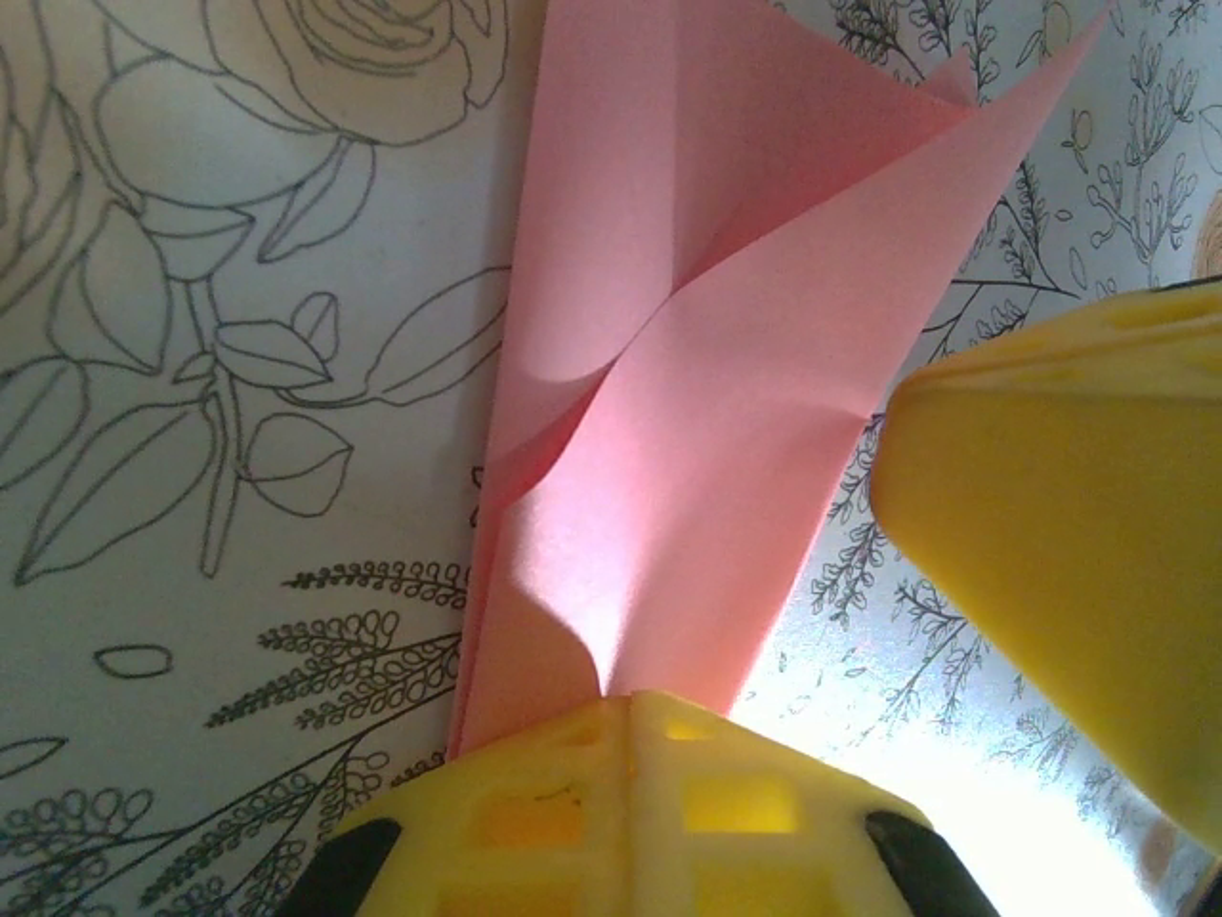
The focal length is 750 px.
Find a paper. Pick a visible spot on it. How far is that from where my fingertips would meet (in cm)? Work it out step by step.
Where the fingertips would meet: at (631, 732), depth ≈ 9.4 cm
Paper: at (753, 211), depth ≈ 9.0 cm
Forward = object depth - fingertip depth = 9.0 - 9.4 = -0.4 cm
Right of the fingertips ≈ 1.5 cm
Down from the fingertips ≈ -6.5 cm
Distance = sqrt(forward^2 + right^2 + down^2) = sqrt((-0.4)^2 + 1.5^2 + (-6.5)^2) = 6.7 cm
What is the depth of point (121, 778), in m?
0.062
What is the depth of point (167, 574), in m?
0.062
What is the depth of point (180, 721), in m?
0.064
